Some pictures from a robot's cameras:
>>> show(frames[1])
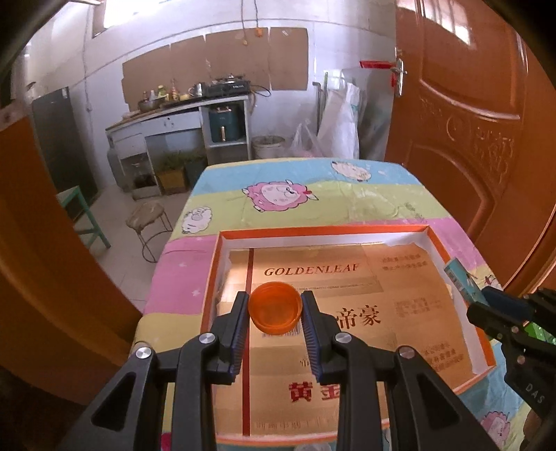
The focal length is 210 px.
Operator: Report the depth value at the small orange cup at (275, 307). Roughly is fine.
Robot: 11 cm
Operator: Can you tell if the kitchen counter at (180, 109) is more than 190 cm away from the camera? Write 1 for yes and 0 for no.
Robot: 0
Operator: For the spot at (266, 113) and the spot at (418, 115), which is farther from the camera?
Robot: the spot at (266, 113)
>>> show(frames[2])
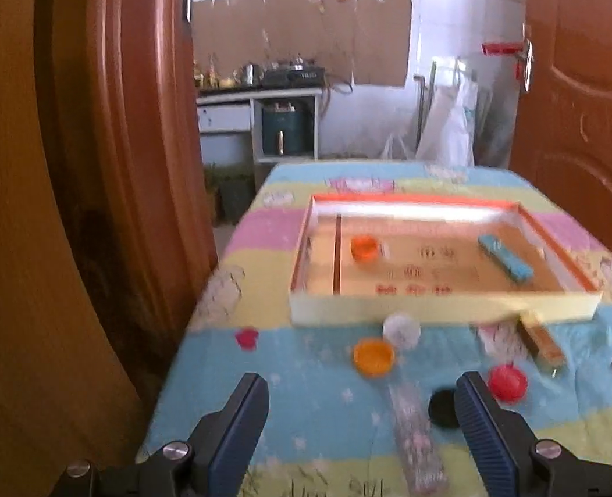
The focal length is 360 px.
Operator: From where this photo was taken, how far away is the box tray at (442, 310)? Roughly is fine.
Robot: 28 cm
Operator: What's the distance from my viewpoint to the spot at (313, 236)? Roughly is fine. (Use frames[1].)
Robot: 27 cm
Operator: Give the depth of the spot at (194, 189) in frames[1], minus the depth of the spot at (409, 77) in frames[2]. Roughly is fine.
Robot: -159 cm
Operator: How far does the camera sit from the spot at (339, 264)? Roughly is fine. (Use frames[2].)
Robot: 37 cm
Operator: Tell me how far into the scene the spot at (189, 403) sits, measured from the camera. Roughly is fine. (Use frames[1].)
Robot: 4 cm
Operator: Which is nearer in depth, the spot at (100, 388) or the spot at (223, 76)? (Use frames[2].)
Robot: the spot at (100, 388)
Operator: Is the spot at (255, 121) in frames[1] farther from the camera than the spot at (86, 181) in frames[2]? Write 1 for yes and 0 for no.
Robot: 1
